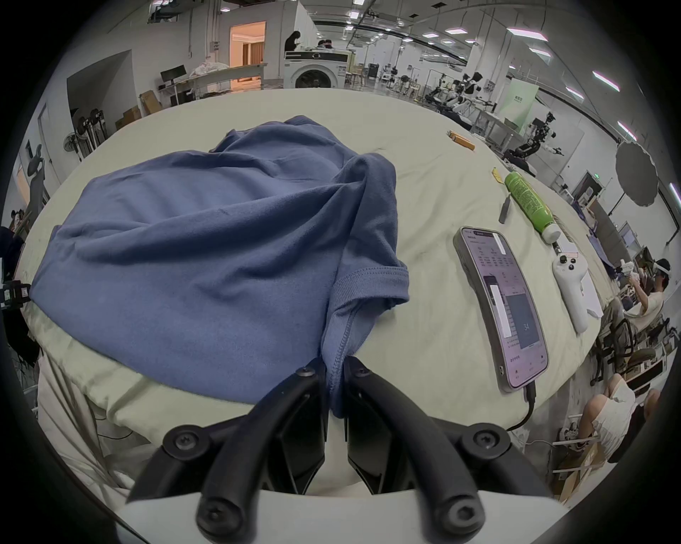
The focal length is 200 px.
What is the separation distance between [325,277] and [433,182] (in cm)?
23.6

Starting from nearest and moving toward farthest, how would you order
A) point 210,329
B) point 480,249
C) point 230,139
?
point 210,329 → point 480,249 → point 230,139

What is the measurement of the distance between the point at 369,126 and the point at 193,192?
38.6 cm

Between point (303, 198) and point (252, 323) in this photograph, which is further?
point (303, 198)

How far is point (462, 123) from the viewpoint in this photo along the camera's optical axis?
307.8 centimetres

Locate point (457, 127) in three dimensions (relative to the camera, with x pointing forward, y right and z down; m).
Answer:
(0.632, 0.506, -0.632)

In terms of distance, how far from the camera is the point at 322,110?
404mm

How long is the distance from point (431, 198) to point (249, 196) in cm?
20.8

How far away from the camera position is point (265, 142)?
0.240m

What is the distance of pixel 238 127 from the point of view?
0.302m

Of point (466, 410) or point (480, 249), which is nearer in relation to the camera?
point (466, 410)

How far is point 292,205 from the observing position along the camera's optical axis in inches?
4.85

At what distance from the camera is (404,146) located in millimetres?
314

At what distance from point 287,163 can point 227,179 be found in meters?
0.063

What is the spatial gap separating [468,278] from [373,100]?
2.687 feet

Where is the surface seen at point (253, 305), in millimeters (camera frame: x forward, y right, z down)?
(104, -48, 18)

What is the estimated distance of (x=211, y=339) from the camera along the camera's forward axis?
9.5cm

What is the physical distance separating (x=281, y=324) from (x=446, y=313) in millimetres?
126

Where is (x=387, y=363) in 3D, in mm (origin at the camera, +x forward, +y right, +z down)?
(124, 31, 61)

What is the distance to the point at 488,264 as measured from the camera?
0.547 feet

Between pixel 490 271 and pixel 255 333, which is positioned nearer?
pixel 255 333

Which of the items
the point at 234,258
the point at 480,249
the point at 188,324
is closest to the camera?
the point at 188,324

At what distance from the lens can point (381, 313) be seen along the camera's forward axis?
134 millimetres
